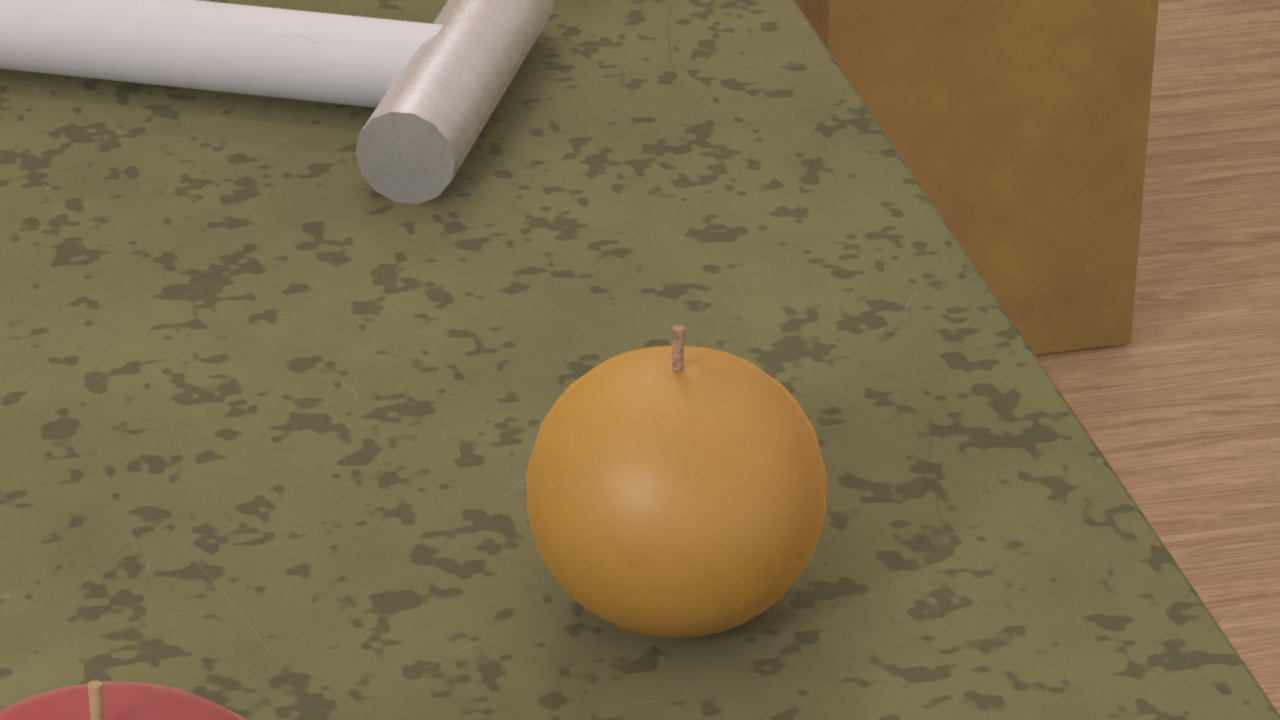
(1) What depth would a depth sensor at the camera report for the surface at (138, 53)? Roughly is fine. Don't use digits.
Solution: One hundred three centimetres
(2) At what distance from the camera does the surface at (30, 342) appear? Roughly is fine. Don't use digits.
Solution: Ninety-two centimetres
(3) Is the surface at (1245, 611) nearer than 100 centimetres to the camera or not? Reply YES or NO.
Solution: NO
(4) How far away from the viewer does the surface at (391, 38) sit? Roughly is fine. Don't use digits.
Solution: One hundred two centimetres
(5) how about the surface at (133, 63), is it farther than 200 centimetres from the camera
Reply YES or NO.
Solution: NO
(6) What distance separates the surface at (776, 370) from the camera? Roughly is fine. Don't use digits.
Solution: Ninety-one centimetres
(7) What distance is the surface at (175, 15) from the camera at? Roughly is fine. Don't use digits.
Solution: One hundred three centimetres
